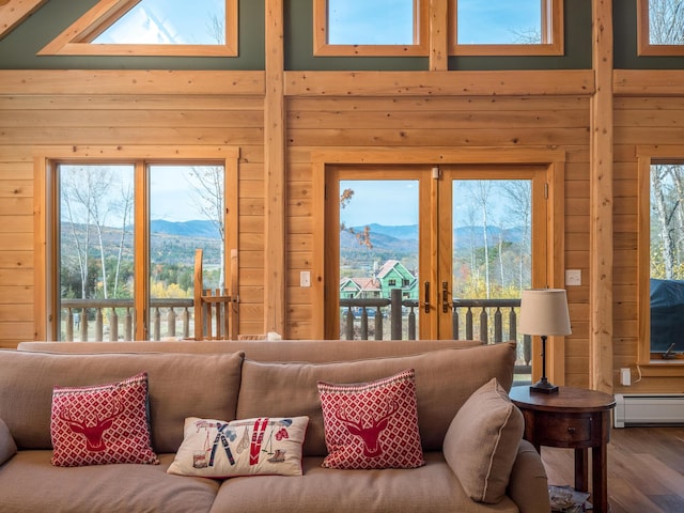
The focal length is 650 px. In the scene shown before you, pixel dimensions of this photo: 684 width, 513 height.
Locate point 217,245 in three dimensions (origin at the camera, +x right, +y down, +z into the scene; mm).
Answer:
(-957, -86, 4984)

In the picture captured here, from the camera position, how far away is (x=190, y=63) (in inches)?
190

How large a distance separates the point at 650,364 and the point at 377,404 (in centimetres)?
320

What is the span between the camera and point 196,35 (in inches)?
193

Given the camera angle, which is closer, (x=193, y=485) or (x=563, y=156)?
(x=193, y=485)

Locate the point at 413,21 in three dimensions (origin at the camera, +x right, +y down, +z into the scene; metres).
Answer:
(0.54, -1.79, 4.94)

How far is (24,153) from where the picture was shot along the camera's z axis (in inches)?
189

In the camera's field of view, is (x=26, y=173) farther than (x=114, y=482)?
Yes

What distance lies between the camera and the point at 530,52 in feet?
15.9

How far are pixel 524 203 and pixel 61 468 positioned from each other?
12.1ft

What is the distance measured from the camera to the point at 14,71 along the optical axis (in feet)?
15.6

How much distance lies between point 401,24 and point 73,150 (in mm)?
2631

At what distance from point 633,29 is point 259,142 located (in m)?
2.93

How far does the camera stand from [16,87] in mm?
4746

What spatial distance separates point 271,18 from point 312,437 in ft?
11.0

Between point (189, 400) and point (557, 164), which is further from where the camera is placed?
point (557, 164)

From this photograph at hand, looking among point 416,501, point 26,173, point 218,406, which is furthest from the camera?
point 26,173

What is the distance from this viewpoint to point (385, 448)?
242 centimetres

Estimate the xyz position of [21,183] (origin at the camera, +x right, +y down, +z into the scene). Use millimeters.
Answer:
(-2371, -542, 4805)

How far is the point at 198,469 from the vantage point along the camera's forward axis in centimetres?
240

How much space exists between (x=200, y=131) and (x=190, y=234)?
779 mm

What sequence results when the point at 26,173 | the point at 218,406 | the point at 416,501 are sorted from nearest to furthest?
the point at 416,501
the point at 218,406
the point at 26,173

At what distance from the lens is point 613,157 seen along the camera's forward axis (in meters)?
4.82
